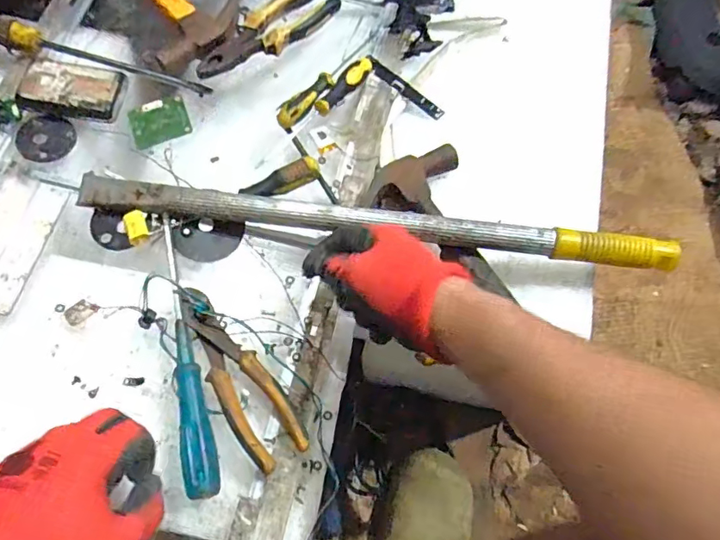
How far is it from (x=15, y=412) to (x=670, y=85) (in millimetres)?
1233

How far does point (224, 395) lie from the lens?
1.384 feet

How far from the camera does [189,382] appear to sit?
0.42 m

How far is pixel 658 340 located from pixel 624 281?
0.334 feet

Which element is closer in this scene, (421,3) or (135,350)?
(135,350)

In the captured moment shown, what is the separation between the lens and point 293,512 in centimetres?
42.3

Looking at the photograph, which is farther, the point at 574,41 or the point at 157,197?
the point at 574,41

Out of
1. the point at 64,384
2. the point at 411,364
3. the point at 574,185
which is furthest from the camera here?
the point at 411,364

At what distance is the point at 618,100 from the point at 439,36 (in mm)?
588

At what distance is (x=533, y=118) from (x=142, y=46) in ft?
1.45

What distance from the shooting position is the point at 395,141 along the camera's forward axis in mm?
581

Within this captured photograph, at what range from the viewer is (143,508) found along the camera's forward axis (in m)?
0.33

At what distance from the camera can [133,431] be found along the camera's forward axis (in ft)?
1.14

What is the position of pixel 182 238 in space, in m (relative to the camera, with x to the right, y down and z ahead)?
(-0.167, -0.028, 0.482)

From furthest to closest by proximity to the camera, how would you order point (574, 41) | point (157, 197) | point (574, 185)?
point (574, 41), point (574, 185), point (157, 197)

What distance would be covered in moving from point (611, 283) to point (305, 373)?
1.958 feet

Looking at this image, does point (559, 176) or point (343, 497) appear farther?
point (343, 497)

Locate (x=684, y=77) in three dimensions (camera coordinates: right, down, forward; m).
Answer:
(0.628, -0.371, 1.075)

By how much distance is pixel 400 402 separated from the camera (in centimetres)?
72.9

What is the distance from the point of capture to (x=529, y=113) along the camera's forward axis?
1.957 feet

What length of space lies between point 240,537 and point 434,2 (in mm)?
618

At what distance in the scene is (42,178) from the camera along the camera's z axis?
1.615ft

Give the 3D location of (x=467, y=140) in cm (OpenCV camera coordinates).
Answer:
(11.5, -13.9, 58.4)
